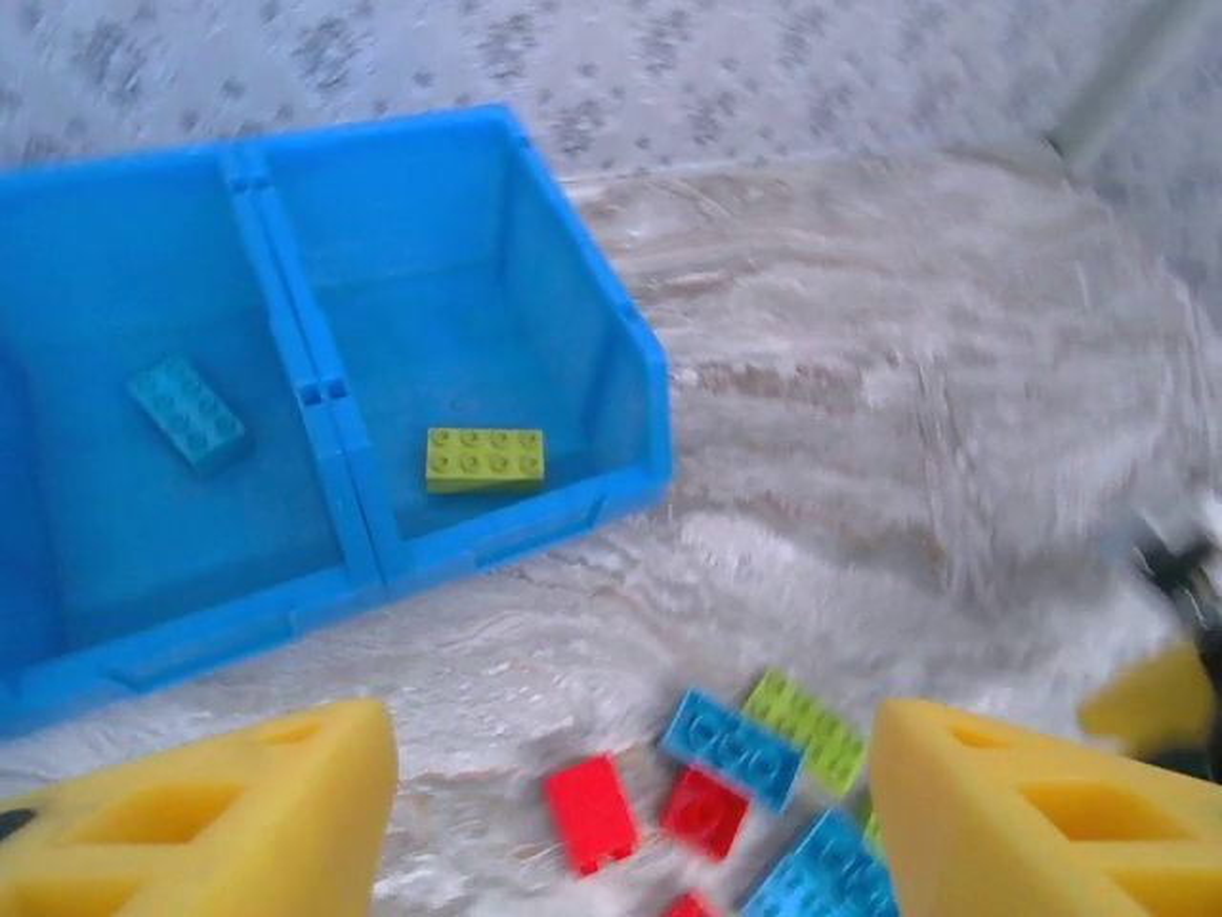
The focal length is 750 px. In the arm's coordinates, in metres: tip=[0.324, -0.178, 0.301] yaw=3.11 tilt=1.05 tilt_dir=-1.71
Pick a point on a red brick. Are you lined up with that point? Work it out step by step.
Red brick: at (590, 810)
Going straight down, the gripper lands at: (513, 899)
Offset right in the image ≈ 0.030 m
Offset up in the image ≈ 0.033 m
Image right, in the arm's axes = (cos(yaw), sin(yaw)) = (cos(3.11), sin(3.11)) = (-1.000, 0.032)
Image up, in the arm's axes = (-sin(yaw), cos(yaw)) = (-0.032, -1.000)
Move = offset right × image right + offset up × image up = 0.030 × (-1.000, 0.032) + 0.033 × (-0.032, -1.000) = (-0.031, -0.032) m
New position = tip + move = (0.324, -0.178) + (-0.031, -0.032) = (0.293, -0.210) m
Length of the move = √((-0.031)² + (-0.032)²) = 0.045 m
Lined up (within 0.02 m)? 0.045 ≥ 0.02, so no
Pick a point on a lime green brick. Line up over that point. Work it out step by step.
Lime green brick: at (484, 459)
Going straight down, the gripper lands at: (513, 899)
Offset right in the image ≈ -0.034 m
Offset up in the image ≈ 0.210 m
Image right, in the arm's axes = (cos(yaw), sin(yaw)) = (cos(3.11), sin(3.11)) = (-1.000, 0.032)
Image up, in the arm's axes = (-sin(yaw), cos(yaw)) = (-0.032, -1.000)
Move = offset right × image right + offset up × image up = -0.034 × (-1.000, 0.032) + 0.210 × (-0.032, -1.000) = (0.027, -0.211) m
New position = tip + move = (0.324, -0.178) + (0.027, -0.211) = (0.351, -0.389) m
Length of the move = √(0.027² + (-0.211)²) = 0.213 m
Lined up already (within 0.02 m)? 0.213 ≥ 0.02, so no
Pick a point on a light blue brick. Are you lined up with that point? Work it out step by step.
Light blue brick: at (732, 746)
Going straight down, the gripper lands at: (513, 899)
Offset right in the image ≈ 0.099 m
Offset up in the image ≈ 0.065 m
Image right, in the arm's axes = (cos(yaw), sin(yaw)) = (cos(3.11), sin(3.11)) = (-1.000, 0.032)
Image up, in the arm's axes = (-sin(yaw), cos(yaw)) = (-0.032, -1.000)
Move = offset right × image right + offset up × image up = 0.099 × (-1.000, 0.032) + 0.065 × (-0.032, -1.000) = (-0.101, -0.062) m
New position = tip + move = (0.324, -0.178) + (-0.101, -0.062) = (0.223, -0.240) m
Length of the move = √((-0.101)² + (-0.062)²) = 0.119 m
Lined up (within 0.02 m)? 0.119 ≥ 0.02, so no
